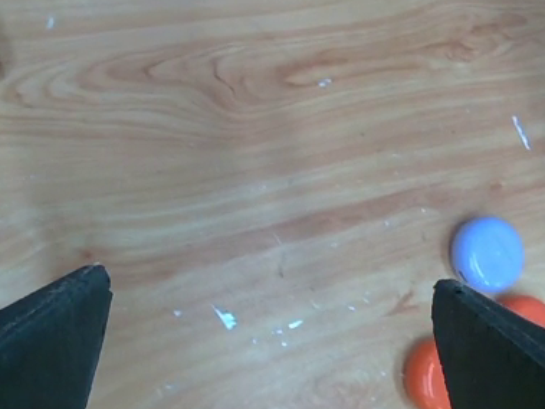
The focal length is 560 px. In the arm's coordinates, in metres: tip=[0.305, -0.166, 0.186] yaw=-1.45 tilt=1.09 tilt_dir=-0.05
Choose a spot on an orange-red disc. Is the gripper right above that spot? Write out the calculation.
Orange-red disc: pixel (424, 383)
Going straight down, the gripper lands at: (172, 303)
Offset right in the image ~ 0.151 m
Offset up in the image ~ -0.044 m
Image right, in the arm's axes = (cos(yaw), sin(yaw)) = (cos(-1.45), sin(-1.45)) = (0.121, -0.993)
Image up, in the arm's axes = (-sin(yaw), cos(yaw)) = (0.993, 0.121)
Move = offset right * image right + offset up * image up = 0.151 * (0.121, -0.993) + (-0.044) * (0.993, 0.121) = (-0.025, -0.155) m
Target = tip + move = (0.305, -0.166) + (-0.025, -0.155) = (0.280, -0.321) m
Length of the move = sqrt((-0.025)**2 + (-0.155)**2) = 0.157 m
Lined up (within 0.02 m)? 0.157 >= 0.02, so no
